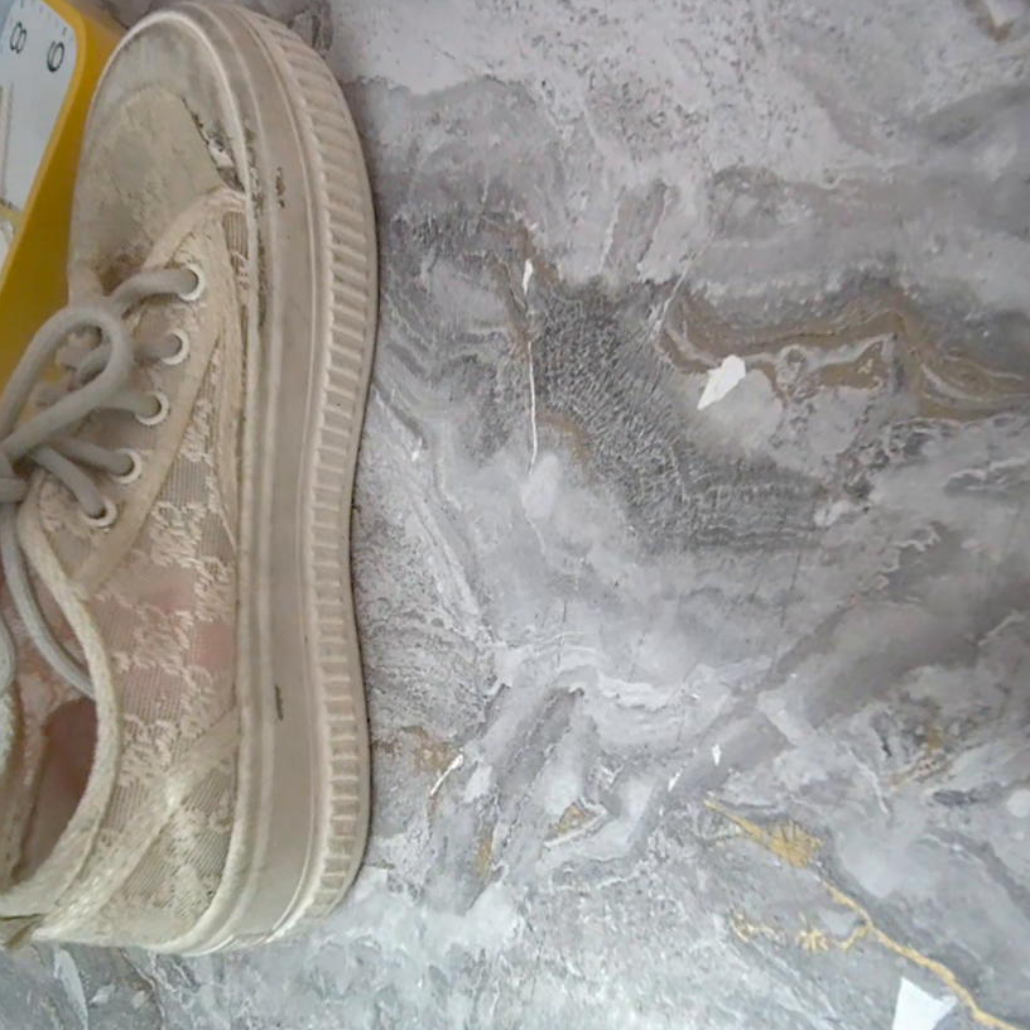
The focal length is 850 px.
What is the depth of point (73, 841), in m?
0.187
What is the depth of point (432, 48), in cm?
24.2
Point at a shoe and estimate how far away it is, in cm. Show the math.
Pixel: (181, 799)
Endpoints: (134, 944), (148, 17)
Size in pixels = sqrt((148 - 134)**2 + (944 - 17)**2) = 927 px
Real size ~ 22.8 cm
Depth = focal length * real size / size in pixels = 850 * 22.8 / 927 = 20.9 cm
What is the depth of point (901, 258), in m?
0.174
